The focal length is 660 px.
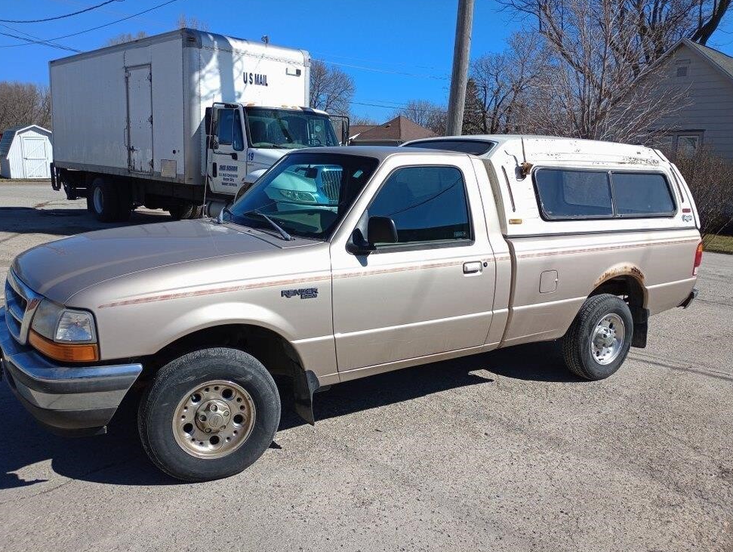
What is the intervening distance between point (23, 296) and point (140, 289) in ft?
2.74

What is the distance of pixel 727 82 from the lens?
71.0ft

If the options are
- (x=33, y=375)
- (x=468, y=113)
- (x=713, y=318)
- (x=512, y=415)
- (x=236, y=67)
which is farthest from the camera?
(x=468, y=113)

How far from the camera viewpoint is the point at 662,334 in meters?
7.51

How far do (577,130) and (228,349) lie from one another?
1166cm

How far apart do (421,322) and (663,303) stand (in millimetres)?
2921

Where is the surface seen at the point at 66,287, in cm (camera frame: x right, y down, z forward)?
(-157, 6, 345)

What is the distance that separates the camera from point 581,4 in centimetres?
1309

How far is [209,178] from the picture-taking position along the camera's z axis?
12339 millimetres

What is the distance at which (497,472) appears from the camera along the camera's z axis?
13.2 feet

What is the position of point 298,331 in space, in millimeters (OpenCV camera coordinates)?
(-407, 330, 3931)

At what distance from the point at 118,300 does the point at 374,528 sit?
1.76 m

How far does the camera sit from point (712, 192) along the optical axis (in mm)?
16876

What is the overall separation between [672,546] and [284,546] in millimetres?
1976

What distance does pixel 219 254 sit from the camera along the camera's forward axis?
3816 mm

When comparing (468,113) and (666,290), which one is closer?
(666,290)

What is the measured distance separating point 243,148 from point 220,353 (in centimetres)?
835

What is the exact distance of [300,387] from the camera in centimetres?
408

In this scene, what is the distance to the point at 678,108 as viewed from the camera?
623 inches

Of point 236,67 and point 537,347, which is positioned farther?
point 236,67

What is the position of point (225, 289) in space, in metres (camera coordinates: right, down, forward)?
(-0.78, 0.08, 3.64)

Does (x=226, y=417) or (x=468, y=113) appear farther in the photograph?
(x=468, y=113)

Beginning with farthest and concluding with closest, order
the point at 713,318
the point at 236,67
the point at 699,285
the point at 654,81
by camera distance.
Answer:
the point at 654,81
the point at 236,67
the point at 699,285
the point at 713,318
